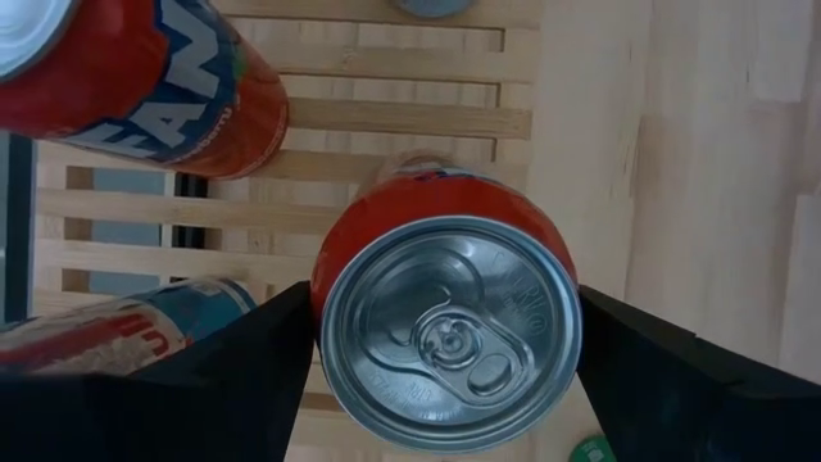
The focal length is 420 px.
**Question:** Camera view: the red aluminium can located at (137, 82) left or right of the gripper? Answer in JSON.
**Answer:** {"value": "left"}

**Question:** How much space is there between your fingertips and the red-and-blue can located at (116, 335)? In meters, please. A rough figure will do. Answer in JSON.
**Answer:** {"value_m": 0.10}

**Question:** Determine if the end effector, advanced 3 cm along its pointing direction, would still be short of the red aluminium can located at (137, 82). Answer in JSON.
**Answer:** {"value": false}

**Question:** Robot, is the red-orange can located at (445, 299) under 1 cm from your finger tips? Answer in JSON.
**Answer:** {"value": false}

